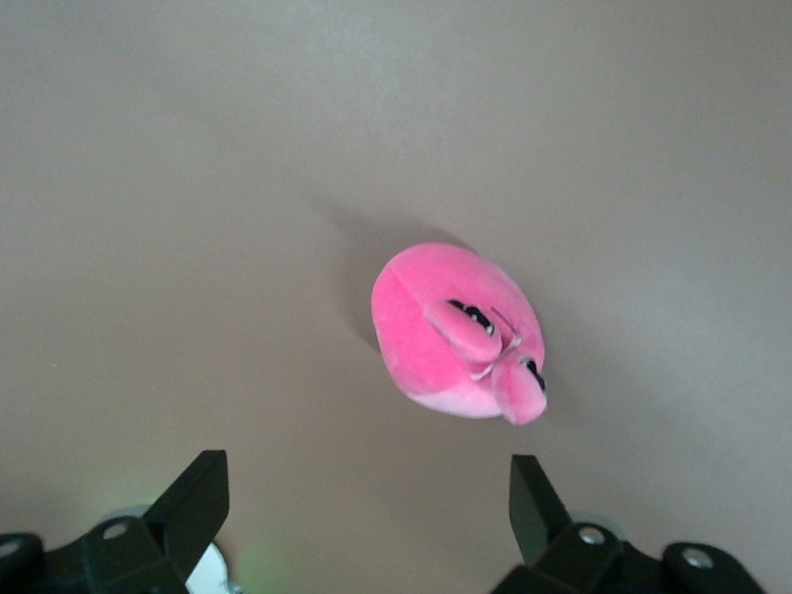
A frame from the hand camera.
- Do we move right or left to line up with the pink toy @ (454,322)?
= right
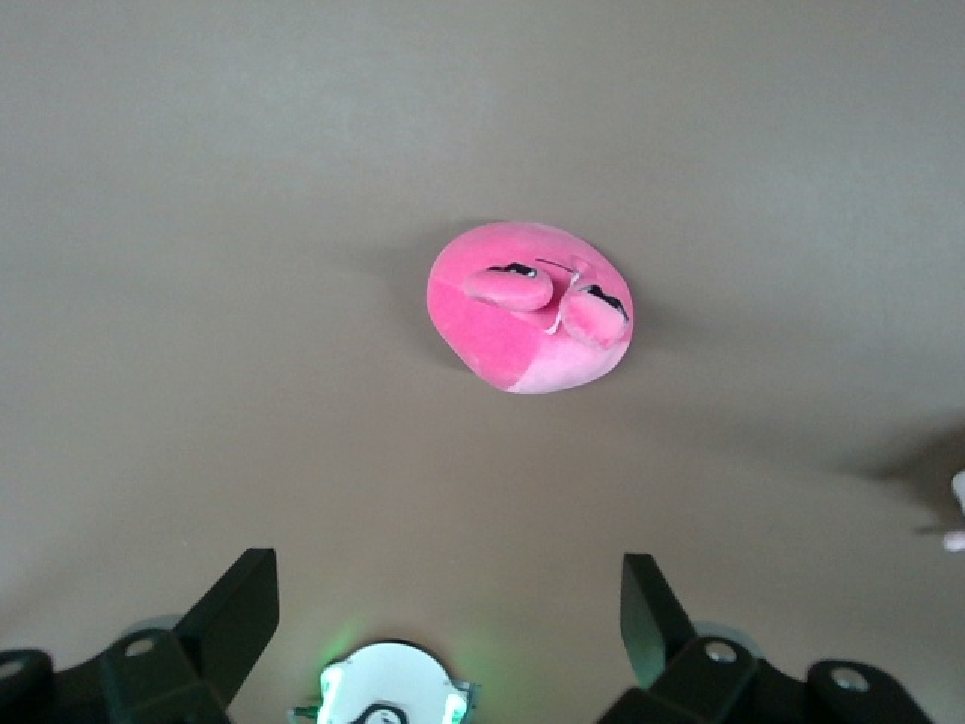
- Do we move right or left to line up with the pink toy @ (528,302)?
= right
